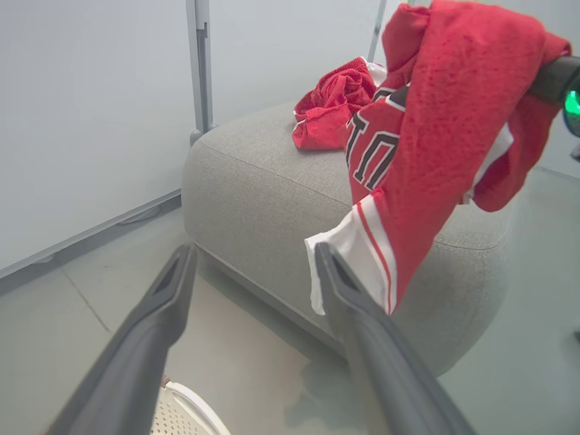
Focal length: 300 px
(1) How far back from the lens is the surface at (x=239, y=36)? Measure in m. Leave out the unit.
Solution: 0.850
(2) Estimate depth: the surface at (x=300, y=86). Measure in m. Leave out the unit.
Solution: 1.185
(3) Estimate, in the real 3D scene, the distance from the surface at (x=309, y=103) to the surface at (x=300, y=86). Measure in m. Leave out the unit.
Solution: 0.734
(4) Distance of the surface at (x=307, y=191) from the lens? Measure in m. Leave out the unit.
Solution: 0.428
